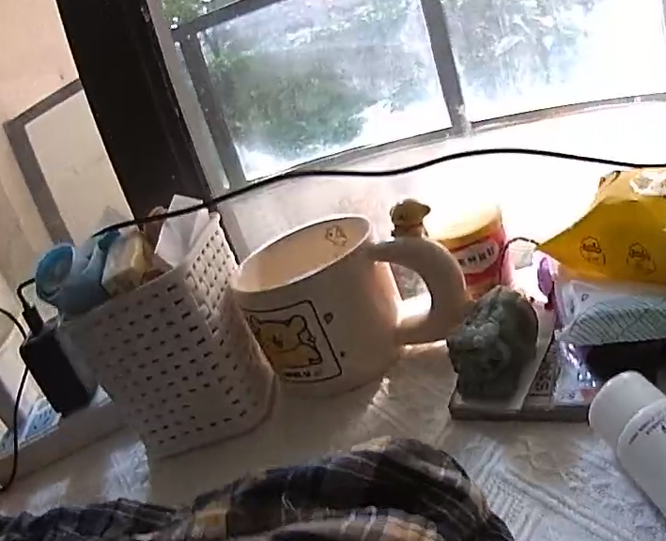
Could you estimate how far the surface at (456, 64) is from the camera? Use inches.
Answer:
about 69.8 in
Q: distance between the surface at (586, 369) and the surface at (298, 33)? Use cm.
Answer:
about 174.4 cm
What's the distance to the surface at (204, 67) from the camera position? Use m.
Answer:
about 1.833 m
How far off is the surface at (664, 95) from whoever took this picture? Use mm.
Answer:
about 1665 mm
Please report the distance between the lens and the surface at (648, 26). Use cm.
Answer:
about 159.9 cm
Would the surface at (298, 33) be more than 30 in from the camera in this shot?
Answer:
yes
